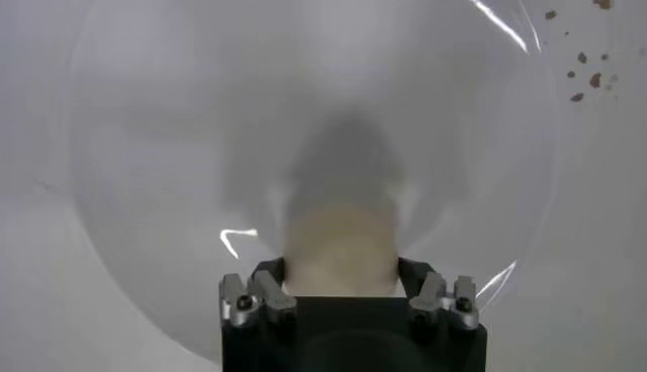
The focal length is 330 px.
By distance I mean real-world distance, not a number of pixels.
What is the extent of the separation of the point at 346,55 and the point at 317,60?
0.066 feet

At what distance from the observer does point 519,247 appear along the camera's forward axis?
255mm

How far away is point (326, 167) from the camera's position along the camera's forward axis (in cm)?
23.8

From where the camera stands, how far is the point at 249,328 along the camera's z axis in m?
0.142

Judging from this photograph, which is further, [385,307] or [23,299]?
[23,299]

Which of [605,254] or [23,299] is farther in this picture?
[605,254]

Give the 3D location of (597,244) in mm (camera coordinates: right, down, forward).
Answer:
(216, 45, 262)

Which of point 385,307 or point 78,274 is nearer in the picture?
point 385,307

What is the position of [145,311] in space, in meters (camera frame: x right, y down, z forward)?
(-0.130, 0.089, 0.235)

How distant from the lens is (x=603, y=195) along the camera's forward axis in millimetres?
259

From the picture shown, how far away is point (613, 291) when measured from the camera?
26.6 cm

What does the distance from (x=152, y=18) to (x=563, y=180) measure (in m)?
0.317

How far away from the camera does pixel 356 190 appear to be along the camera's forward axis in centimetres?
24.1

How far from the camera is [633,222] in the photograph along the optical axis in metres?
0.262

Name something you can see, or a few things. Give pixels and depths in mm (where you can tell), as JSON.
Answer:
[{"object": "plate", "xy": [152, 152], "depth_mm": 224}, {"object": "bun", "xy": [339, 238]}]

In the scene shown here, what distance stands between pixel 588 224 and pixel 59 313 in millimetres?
405

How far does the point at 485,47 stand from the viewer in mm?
229

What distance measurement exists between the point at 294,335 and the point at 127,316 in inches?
6.62
